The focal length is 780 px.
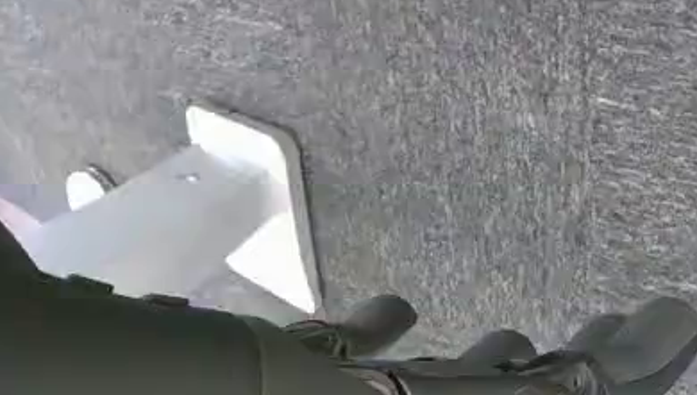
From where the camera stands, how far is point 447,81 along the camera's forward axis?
0.86 meters

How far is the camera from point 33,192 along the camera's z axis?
2190 mm

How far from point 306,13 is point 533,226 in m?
0.41

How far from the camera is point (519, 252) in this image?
2.876 feet

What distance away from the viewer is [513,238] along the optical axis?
2.872ft

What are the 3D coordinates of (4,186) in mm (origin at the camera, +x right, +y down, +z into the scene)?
(-947, -24, 2375)

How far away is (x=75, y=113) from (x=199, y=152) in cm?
56.7

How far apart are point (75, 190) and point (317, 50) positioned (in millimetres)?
1029

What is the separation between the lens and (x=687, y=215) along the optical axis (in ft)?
2.24

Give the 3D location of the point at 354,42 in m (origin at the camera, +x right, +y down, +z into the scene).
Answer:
(0.012, -0.187, 0.960)

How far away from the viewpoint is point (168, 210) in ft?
3.77

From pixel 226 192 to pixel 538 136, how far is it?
54.1 centimetres

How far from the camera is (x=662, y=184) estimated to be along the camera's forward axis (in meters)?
0.69

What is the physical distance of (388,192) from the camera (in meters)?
1.02

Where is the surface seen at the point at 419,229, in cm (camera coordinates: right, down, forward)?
(9.4, 4.2, 100.1)

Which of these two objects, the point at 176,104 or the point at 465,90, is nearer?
the point at 465,90

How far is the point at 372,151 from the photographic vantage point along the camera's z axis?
1.01 m

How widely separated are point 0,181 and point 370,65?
1731mm

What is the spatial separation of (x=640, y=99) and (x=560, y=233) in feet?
0.63
